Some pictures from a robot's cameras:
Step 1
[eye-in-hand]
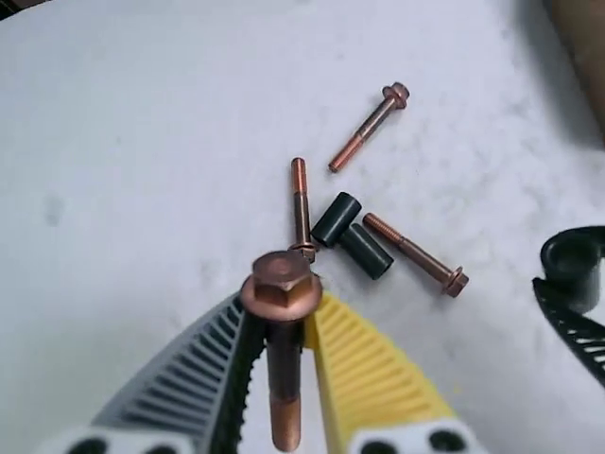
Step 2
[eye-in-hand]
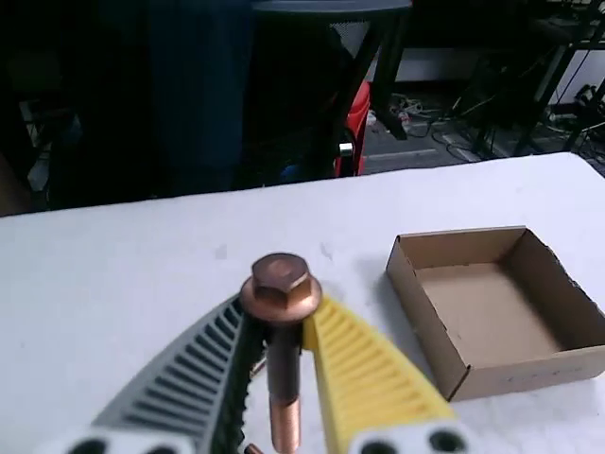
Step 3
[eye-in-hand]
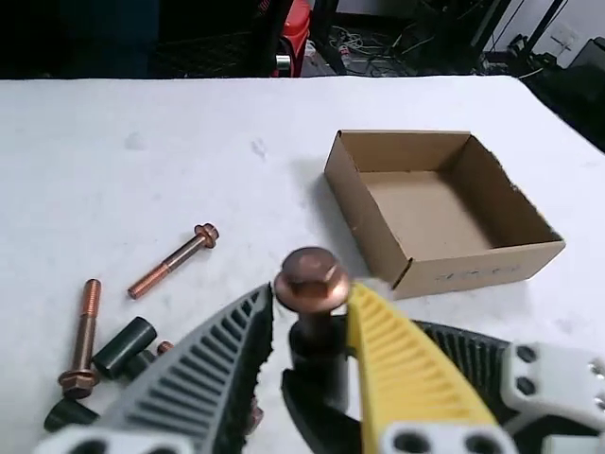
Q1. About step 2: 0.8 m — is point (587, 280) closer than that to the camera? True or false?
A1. true

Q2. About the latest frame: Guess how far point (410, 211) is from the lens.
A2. 0.364 m or so.

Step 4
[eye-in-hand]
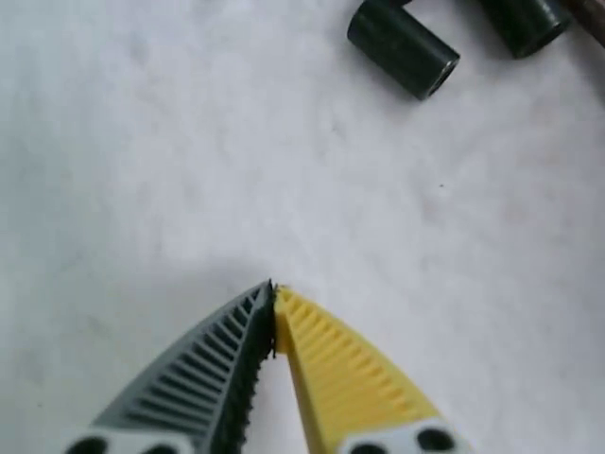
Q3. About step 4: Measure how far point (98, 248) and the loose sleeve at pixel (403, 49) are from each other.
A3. Best guess: 0.114 m.

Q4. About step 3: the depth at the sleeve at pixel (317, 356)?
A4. It's about 0.122 m away.

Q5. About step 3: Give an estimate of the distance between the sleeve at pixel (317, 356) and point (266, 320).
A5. approx 0.018 m

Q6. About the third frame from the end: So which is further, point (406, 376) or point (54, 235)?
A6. point (54, 235)

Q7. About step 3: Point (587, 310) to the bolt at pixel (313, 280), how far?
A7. Somewhere around 0.335 m.

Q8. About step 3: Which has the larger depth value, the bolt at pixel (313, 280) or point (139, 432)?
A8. The bolt at pixel (313, 280).

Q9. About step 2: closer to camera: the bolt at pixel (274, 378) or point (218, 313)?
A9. I'd say point (218, 313).

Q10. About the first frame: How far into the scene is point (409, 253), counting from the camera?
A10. 0.236 m or so.

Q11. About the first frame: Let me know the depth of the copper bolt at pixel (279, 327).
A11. I'd estimate 0.114 m.

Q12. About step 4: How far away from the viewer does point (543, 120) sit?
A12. About 0.136 m from the camera.

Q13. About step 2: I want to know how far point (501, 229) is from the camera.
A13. The camera is 0.397 m from point (501, 229).

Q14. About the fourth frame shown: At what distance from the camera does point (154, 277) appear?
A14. 0.139 m or so.

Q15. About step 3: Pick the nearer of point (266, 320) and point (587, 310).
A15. The nearer one is point (266, 320).

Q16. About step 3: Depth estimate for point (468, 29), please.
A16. Maybe 1.746 m.

